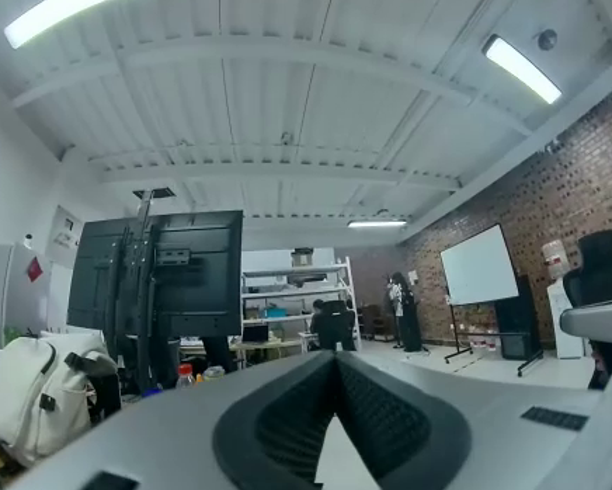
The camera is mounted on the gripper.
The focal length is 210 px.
**How far off is the surface at (503, 303) from whoever took this picture?
[1] 2.08 m [2] 0.50 m [3] 1.02 m**
[1]

**Can you tell me whether the surface at (369, 202) or the surface at (287, 142) is closer to the camera?
[1] the surface at (287, 142) [2] the surface at (369, 202)**
[1]

**Estimate the distance from the camera to the surface at (288, 285).
[1] 8.76 m [2] 3.08 m [3] 6.18 m [4] 4.36 m**
[4]

**Compute the norm of the vector from the surface at (503, 303) to the surface at (235, 122).
[1] 2.20 m [2] 4.00 m**
[2]

**What's the camera's distance to the surface at (235, 122)?
[1] 0.61 m [2] 1.12 m [3] 2.06 m**
[3]

**What is the distance between the camera and the surface at (459, 308)?
[1] 2.88 m [2] 1.56 m**
[1]

